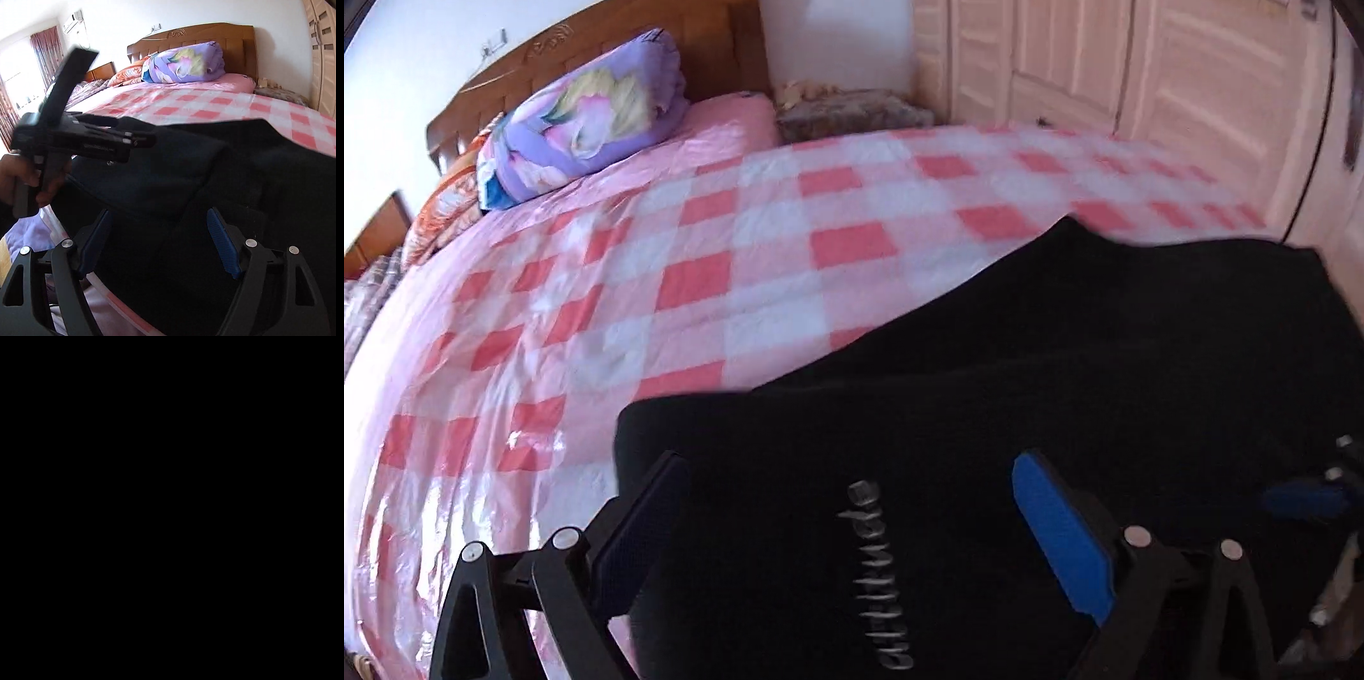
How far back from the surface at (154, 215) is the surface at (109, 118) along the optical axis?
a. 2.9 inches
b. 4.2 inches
b.
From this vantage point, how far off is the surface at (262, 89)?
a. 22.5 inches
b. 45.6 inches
b.
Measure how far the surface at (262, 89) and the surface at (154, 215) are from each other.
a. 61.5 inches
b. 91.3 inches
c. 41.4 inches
a.
